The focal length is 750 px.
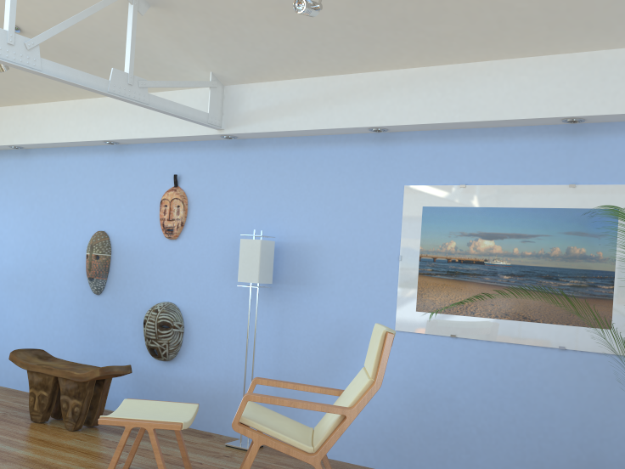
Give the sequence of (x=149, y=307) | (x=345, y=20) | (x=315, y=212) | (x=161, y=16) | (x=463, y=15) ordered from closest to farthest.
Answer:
1. (x=463, y=15)
2. (x=345, y=20)
3. (x=161, y=16)
4. (x=315, y=212)
5. (x=149, y=307)

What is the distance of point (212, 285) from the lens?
5.64m

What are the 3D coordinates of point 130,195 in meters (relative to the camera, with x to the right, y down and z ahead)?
(-1.49, -0.32, 6.13)

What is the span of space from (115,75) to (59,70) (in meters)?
0.44

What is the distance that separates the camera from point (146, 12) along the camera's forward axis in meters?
4.85

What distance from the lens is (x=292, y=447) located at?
12.8 feet

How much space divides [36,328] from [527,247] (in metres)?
4.36

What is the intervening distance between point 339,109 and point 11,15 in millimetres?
2073

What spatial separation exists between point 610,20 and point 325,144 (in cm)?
197

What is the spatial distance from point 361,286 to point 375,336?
744 millimetres

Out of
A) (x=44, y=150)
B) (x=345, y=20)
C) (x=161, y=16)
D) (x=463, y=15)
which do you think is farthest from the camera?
(x=44, y=150)

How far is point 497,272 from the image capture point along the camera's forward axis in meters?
4.57

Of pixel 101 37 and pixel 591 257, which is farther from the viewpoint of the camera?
pixel 101 37

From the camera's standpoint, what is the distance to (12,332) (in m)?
6.76

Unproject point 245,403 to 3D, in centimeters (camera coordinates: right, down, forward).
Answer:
(-34, 87, 386)

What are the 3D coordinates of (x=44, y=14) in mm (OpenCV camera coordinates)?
(-1840, -1513, 5152)

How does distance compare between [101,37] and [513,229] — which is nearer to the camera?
[513,229]

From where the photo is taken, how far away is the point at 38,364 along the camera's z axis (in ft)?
17.9

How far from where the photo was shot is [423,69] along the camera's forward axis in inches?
185

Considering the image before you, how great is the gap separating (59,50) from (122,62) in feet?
1.64

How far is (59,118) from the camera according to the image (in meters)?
6.33

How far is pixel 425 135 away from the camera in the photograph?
487cm

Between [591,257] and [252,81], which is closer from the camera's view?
[591,257]
